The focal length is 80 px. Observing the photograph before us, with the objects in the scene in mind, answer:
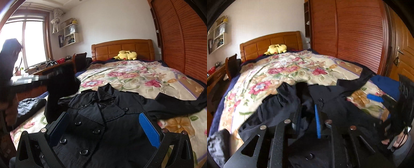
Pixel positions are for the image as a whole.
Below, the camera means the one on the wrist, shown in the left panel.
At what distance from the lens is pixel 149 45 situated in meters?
1.55

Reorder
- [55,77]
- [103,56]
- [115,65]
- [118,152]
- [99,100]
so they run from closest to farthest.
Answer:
1. [118,152]
2. [55,77]
3. [99,100]
4. [115,65]
5. [103,56]

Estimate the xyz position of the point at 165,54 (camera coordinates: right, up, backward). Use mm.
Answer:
(1105, 553, -1133)

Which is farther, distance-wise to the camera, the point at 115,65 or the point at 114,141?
the point at 115,65

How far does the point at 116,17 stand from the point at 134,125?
2182 mm

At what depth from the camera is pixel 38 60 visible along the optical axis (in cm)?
135.7

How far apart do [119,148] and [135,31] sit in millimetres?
2078

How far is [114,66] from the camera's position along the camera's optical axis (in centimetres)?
139.6

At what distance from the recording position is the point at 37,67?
1242mm

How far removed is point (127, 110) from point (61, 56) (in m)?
2.18

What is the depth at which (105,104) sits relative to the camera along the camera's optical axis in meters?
0.34

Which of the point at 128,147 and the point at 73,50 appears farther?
the point at 73,50

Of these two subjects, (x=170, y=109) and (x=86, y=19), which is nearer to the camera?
(x=170, y=109)

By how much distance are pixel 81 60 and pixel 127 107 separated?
1355mm

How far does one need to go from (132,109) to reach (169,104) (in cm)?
13.6

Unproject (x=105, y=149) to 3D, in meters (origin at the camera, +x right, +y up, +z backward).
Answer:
(0.005, -0.151, -0.153)

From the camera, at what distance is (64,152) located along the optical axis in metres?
0.14

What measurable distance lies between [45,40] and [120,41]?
1.78m

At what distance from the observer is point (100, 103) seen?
0.36m

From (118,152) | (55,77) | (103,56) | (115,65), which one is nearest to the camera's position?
(118,152)

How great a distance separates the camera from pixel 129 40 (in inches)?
65.73

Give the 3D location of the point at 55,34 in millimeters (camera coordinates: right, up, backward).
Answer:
(-1216, 1283, -1601)

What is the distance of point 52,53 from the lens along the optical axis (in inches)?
64.99
